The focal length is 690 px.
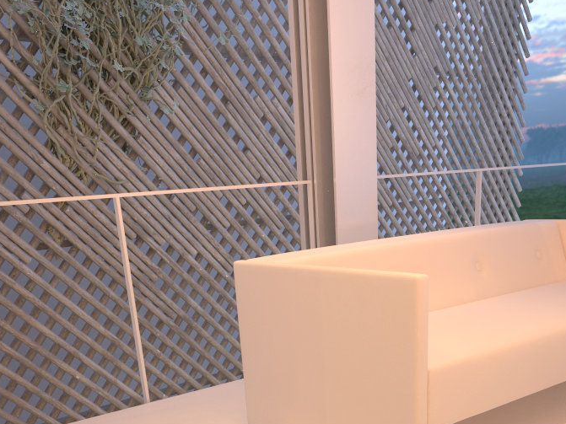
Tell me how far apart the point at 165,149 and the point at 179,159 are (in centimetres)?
7

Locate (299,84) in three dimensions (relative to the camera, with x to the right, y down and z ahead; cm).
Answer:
(5, -31, 205)

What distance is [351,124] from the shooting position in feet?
6.49

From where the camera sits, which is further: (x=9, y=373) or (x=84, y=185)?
(x=84, y=185)

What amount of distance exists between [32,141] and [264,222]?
1.28m

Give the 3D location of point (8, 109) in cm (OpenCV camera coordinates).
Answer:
(-155, -53, 443)

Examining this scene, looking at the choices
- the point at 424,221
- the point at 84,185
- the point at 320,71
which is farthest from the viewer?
the point at 424,221

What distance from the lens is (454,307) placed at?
61.4 inches

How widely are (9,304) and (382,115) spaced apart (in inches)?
100

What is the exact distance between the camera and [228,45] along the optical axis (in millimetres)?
3759

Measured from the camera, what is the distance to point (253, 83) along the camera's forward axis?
387 centimetres

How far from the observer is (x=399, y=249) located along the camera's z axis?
1564mm

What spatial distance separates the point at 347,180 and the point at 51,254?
165 centimetres

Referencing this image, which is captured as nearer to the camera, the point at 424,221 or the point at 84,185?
the point at 84,185

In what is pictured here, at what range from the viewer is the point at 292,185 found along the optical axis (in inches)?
159

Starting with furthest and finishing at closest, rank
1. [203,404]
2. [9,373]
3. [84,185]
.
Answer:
[84,185]
[9,373]
[203,404]

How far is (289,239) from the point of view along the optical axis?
565 centimetres

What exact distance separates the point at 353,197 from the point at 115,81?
5.70ft

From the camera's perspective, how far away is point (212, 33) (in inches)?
149

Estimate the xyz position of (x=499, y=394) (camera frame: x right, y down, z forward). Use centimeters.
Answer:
(38, 30, 119)

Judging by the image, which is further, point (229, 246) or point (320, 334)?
point (229, 246)

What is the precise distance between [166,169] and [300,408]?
231cm

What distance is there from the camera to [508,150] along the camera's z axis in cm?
570
